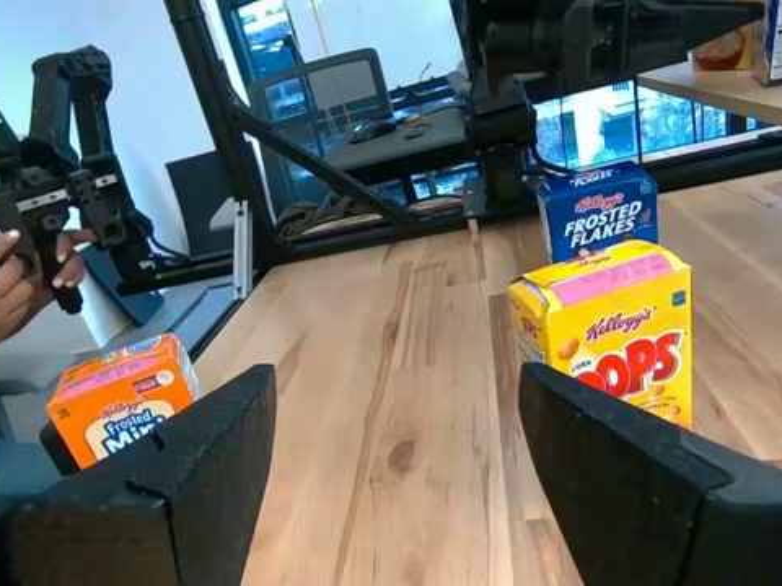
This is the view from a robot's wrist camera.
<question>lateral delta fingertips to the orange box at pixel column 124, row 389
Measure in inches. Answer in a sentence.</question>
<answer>The lateral move that lines the hand up with the orange box at pixel column 124, row 389 is 5.5 inches left.</answer>
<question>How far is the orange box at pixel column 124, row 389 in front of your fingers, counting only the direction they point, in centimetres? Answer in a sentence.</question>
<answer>In the gripper's forward direction, the gap from the tips to the orange box at pixel column 124, row 389 measures 16.1 centimetres.</answer>
